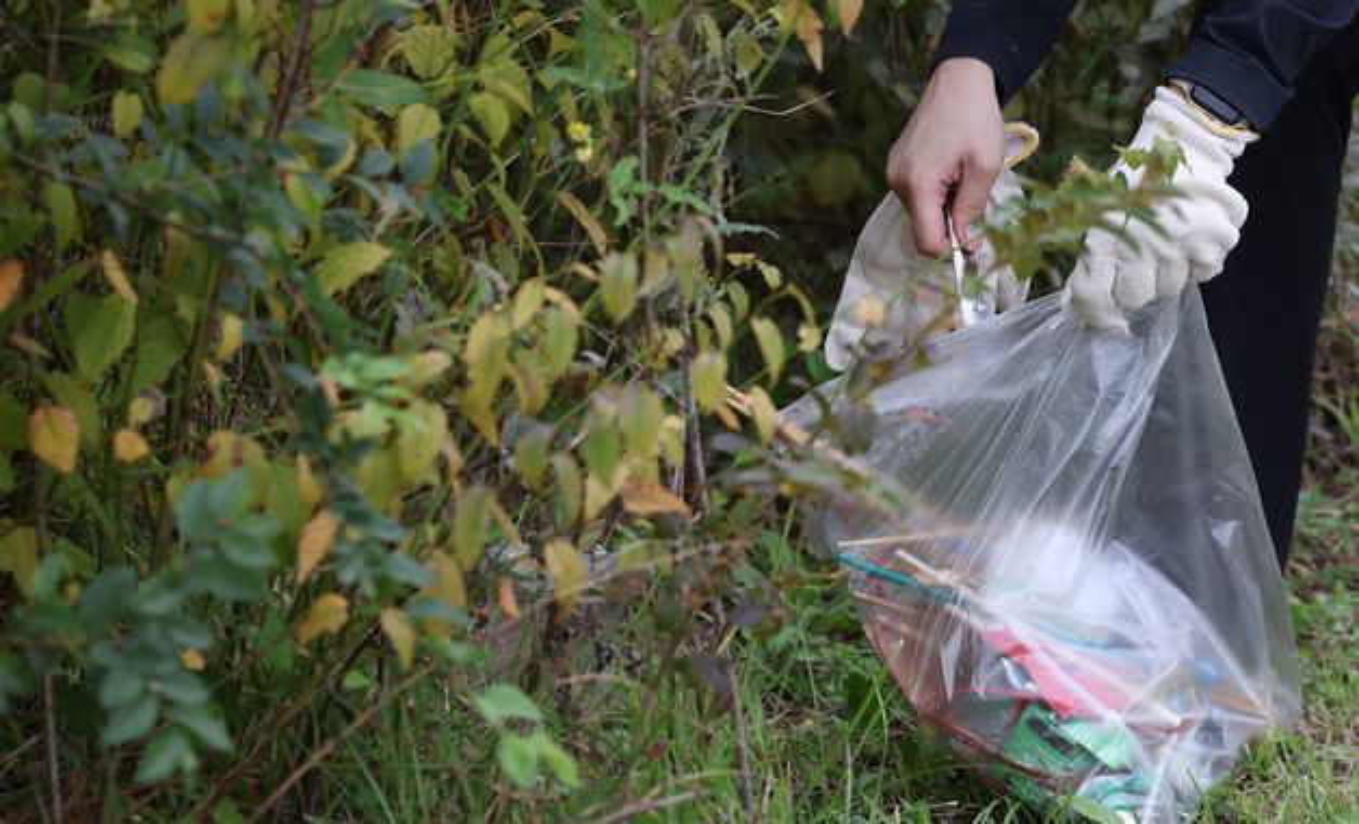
Estimate the distance from the camera to the white work glove at column 1178, row 219. Answer in m. Reply in plain English.
Depth: 1.88 metres.
If I'm looking through this camera, how far away is the spot at pixel column 1275, row 370? Answer in m. Reply in plain English.
Roughly 2.33 metres.
Looking from the camera, how much further away is the spot at pixel column 1087, row 297 than the spot at pixel column 198, row 275? Answer in m. Reply in plain English.
Close to 0.32 metres.
Give me the direct distance from the spot at pixel column 1087, row 297 to the white work glove at column 1178, row 219. Answer in m. Reply in plain English.
Somewhere around 0.08 metres.
Between the spot at pixel column 777, row 673 and the spot at pixel column 198, row 275, how far is it? Answer in m. Reply in plain English.
I get 0.77 metres.
